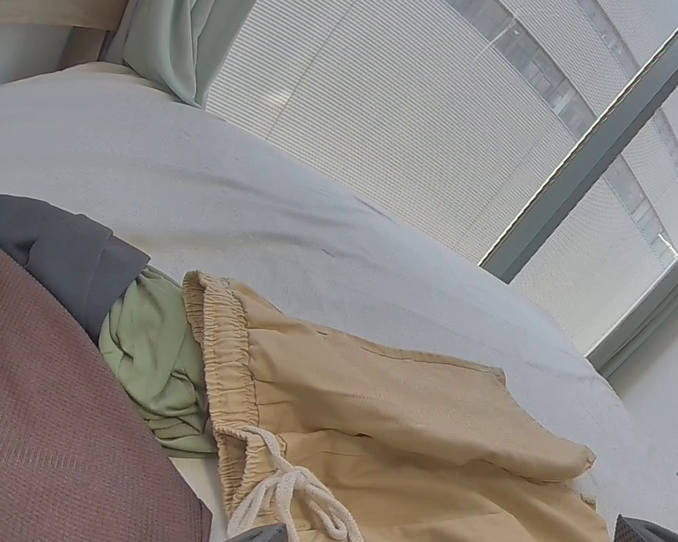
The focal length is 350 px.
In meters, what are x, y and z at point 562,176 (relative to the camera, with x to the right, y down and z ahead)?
(0.911, -0.453, 1.305)

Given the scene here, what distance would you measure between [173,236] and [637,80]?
1.80 metres

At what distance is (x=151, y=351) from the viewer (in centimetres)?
21.9

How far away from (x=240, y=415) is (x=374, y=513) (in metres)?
0.11

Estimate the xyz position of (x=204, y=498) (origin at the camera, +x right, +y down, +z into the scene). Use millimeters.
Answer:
(-87, 125, 179)

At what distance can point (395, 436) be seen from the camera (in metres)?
0.22

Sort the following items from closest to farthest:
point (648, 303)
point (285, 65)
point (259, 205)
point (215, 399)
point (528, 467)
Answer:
point (215, 399) < point (528, 467) < point (259, 205) < point (285, 65) < point (648, 303)

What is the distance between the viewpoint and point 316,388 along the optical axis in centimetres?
21.7

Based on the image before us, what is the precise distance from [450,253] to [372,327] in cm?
85.9

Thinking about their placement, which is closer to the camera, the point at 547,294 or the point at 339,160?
the point at 339,160

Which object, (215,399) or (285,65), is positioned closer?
(215,399)

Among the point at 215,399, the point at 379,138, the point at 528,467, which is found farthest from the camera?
the point at 379,138

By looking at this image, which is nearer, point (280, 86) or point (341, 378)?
point (341, 378)

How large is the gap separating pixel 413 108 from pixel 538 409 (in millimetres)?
1066

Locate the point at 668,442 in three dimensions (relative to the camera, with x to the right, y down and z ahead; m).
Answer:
(1.736, 0.863, 1.163)

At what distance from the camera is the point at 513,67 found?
1.14 metres

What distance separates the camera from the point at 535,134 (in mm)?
1261

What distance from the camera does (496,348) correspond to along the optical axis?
2.095ft

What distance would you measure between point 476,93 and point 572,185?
542mm

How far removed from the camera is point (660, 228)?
1406 millimetres

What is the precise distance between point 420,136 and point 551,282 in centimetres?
94.2

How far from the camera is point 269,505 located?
0.536ft

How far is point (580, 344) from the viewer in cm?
172.9
